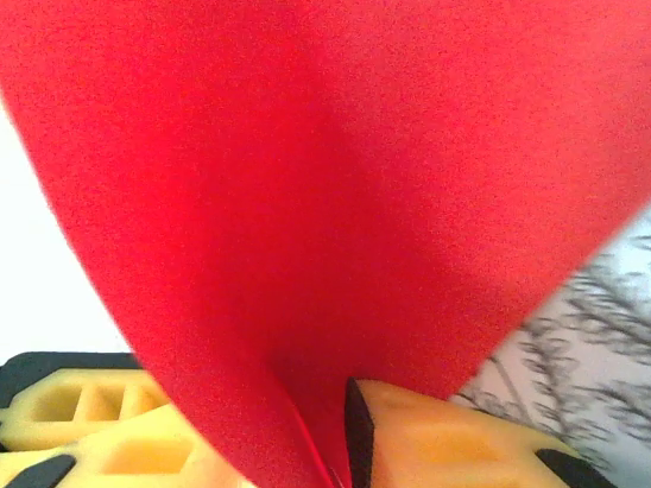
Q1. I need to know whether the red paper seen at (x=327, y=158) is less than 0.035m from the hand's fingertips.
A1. No.

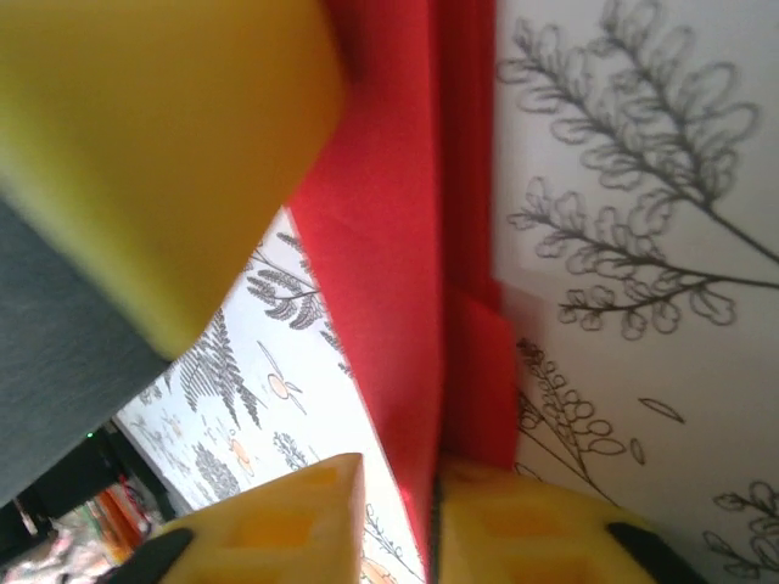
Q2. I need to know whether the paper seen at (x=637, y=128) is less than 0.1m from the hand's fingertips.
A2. Yes.

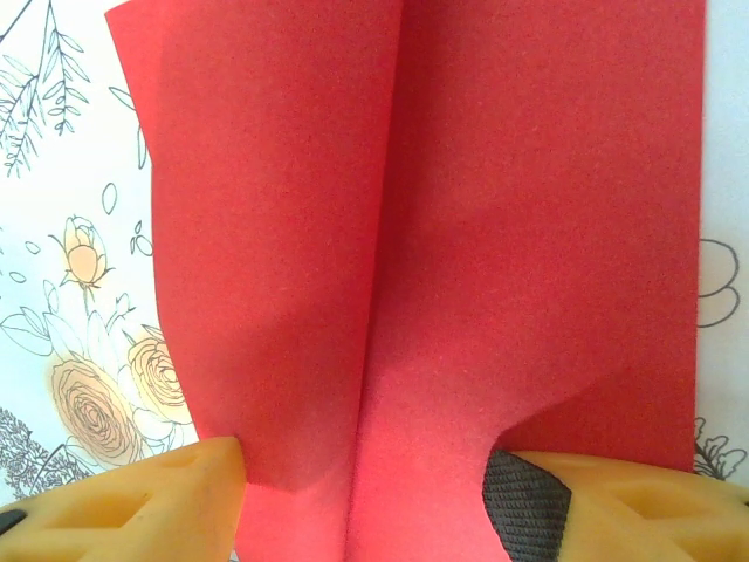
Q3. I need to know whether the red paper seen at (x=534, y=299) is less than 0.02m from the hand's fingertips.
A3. No.

